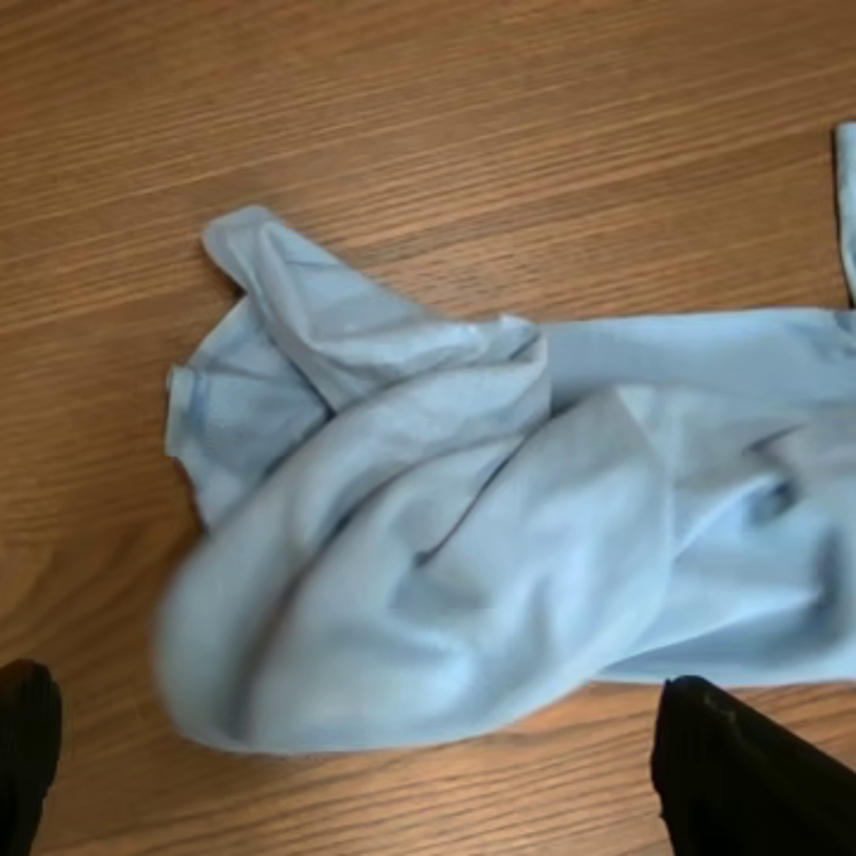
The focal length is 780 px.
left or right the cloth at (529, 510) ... right
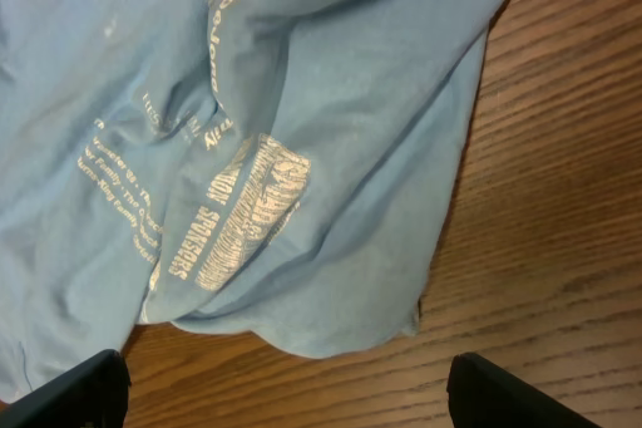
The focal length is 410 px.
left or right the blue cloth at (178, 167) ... left
